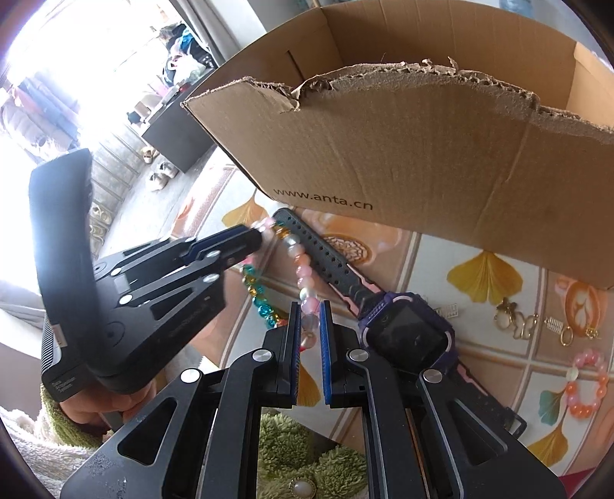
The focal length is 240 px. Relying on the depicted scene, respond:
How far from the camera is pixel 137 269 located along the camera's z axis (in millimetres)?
128

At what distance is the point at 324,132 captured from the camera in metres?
0.094

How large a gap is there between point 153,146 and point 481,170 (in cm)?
139.9

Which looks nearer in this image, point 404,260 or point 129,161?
point 404,260

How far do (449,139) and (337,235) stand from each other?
0.108 meters

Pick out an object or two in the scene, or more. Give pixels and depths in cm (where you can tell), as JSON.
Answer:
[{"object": "open cardboard box", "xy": [403, 134], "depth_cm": 7.7}, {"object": "purple watch", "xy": [407, 326], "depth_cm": 11.7}, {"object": "bracelet", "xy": [303, 269]}, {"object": "green fluffy cloth", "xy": [288, 434], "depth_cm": 13.9}]

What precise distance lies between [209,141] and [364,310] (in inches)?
56.22

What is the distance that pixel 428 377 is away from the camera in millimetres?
64

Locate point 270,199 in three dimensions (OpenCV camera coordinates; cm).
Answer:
(-4.0, -4.6, 20.5)

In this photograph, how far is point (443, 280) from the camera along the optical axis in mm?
131

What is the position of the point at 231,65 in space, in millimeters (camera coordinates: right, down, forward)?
(-59, -132, 121)

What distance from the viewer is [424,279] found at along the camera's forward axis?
0.135m

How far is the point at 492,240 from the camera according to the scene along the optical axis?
11.1 cm

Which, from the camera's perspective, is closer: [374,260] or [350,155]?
[350,155]

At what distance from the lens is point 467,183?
0.274 ft

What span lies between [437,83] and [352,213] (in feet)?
0.378

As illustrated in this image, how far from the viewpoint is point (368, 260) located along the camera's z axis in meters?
0.152

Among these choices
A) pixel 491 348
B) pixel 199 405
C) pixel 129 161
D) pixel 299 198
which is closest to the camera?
pixel 199 405
